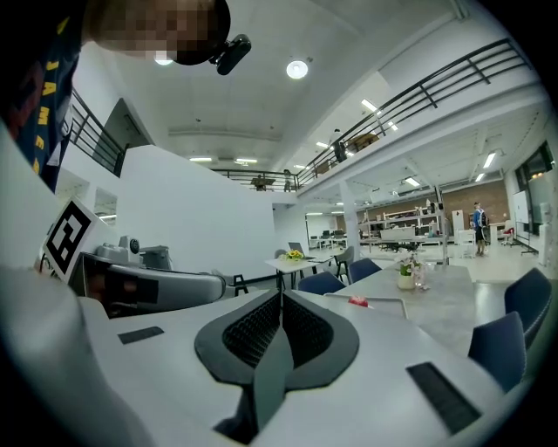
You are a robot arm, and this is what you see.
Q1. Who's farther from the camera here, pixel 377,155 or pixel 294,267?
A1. pixel 377,155

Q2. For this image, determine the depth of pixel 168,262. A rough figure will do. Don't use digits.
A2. six feet

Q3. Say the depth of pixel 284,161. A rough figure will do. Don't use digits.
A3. twenty feet

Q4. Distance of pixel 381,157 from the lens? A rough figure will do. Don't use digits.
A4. seven feet

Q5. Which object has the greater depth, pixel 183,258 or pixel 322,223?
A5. pixel 322,223

